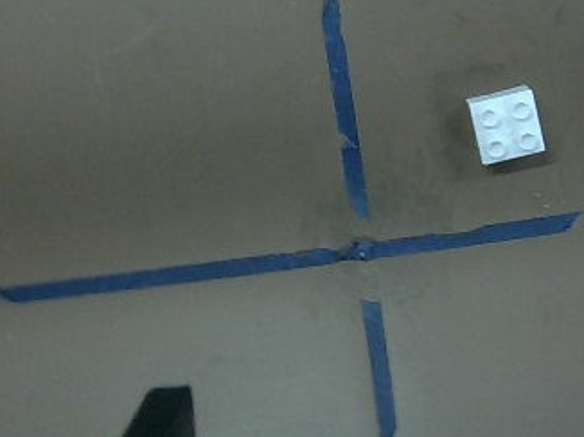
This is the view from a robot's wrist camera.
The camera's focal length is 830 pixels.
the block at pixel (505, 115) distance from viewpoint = 41.1 centimetres
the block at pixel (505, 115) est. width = 3.2 centimetres
